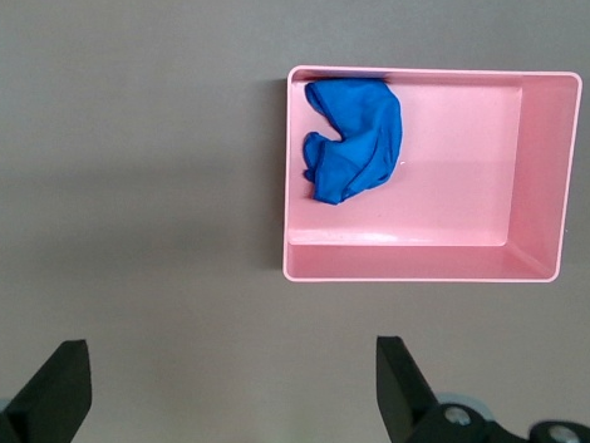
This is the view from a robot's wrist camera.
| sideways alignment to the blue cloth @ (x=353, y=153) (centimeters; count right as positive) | 12.1 |
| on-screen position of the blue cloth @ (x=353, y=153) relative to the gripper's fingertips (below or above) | above |
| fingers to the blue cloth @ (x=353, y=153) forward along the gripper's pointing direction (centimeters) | 42.7 |
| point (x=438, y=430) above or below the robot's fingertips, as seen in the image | below |
